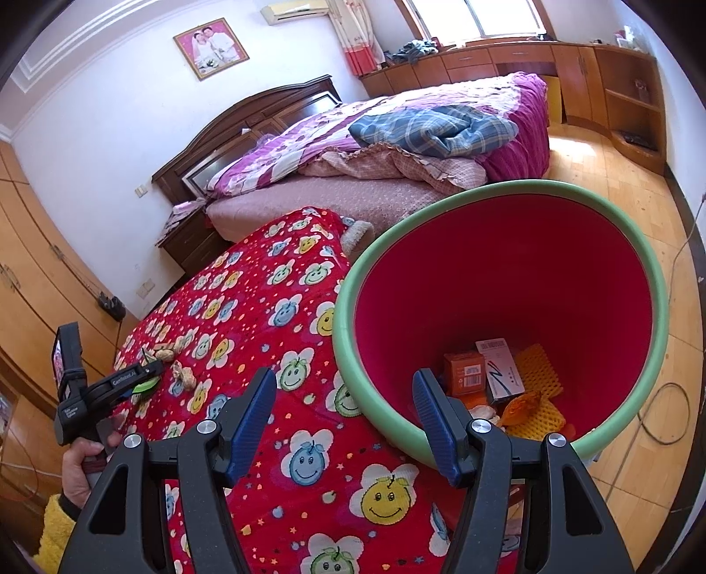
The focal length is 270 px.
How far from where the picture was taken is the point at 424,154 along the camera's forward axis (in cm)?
47.5

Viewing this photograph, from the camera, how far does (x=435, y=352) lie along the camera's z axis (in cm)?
32.7

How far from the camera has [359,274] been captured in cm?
21.5

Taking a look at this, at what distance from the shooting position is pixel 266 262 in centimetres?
36.7

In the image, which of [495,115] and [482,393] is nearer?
[482,393]

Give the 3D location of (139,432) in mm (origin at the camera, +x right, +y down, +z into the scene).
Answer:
(-261, 163, 240)

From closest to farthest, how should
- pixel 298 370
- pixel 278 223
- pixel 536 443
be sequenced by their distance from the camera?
pixel 536 443 → pixel 298 370 → pixel 278 223

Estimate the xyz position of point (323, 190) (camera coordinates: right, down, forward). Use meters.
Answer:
(-0.071, -0.330, 0.762)

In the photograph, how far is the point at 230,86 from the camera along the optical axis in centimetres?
175.1

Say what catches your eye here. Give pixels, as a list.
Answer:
- cable [662, 411]

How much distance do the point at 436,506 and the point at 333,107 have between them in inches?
122.81

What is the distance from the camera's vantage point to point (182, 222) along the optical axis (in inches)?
66.62

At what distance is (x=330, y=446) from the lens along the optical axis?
151 mm

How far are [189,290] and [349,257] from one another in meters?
0.301

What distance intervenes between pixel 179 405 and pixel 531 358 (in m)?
0.444

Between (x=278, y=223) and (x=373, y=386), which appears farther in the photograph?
(x=278, y=223)

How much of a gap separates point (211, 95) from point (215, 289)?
2.454 metres

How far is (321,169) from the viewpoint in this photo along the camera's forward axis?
2.728 ft
